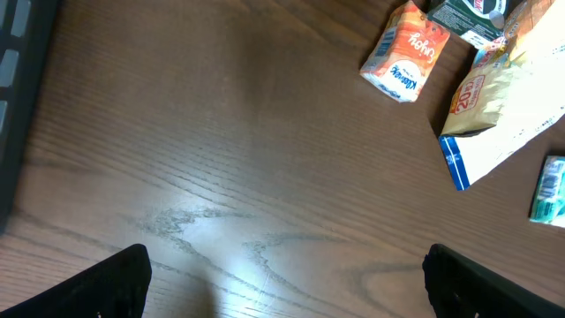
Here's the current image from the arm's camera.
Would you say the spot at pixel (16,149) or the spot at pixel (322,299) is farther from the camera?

spot at pixel (322,299)

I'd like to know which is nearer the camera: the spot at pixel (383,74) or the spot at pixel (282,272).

spot at pixel (383,74)

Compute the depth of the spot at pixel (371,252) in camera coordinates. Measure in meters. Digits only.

0.309

